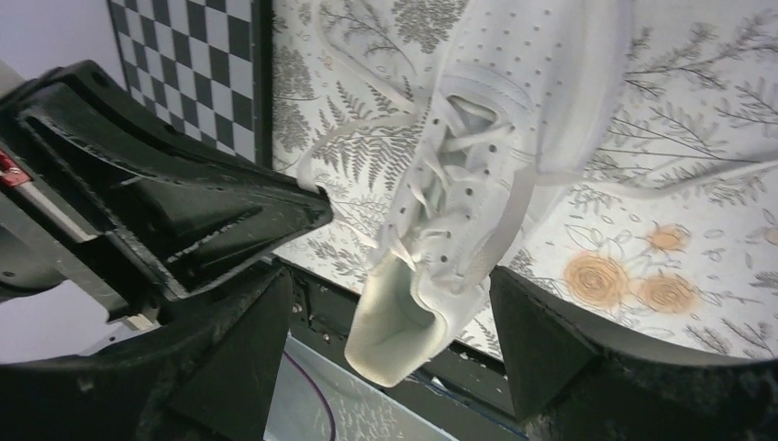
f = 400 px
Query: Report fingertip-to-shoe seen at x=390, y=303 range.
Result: It measures 5.1 inches.
